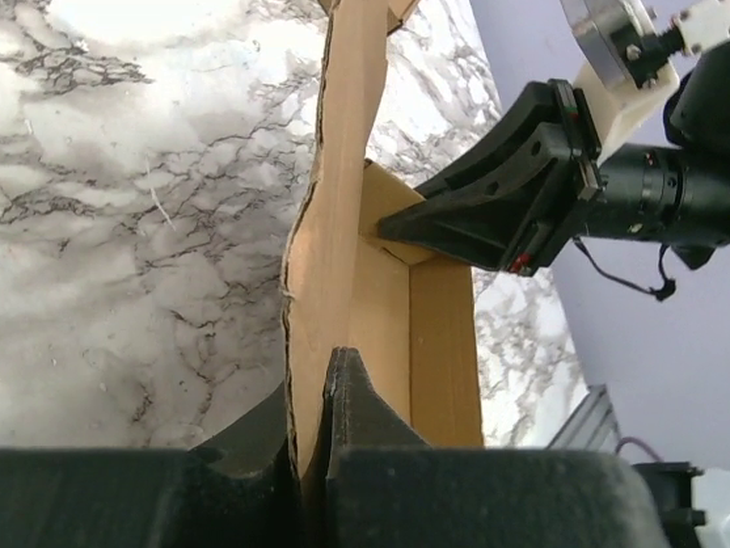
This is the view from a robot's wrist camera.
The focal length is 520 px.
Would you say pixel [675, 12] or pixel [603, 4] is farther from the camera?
pixel [675, 12]
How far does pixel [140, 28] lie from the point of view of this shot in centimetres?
around 29.5 centimetres
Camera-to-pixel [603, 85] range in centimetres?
around 25.3 centimetres
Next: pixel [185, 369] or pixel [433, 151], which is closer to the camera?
pixel [185, 369]
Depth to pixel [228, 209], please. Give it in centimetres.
around 31.1 centimetres
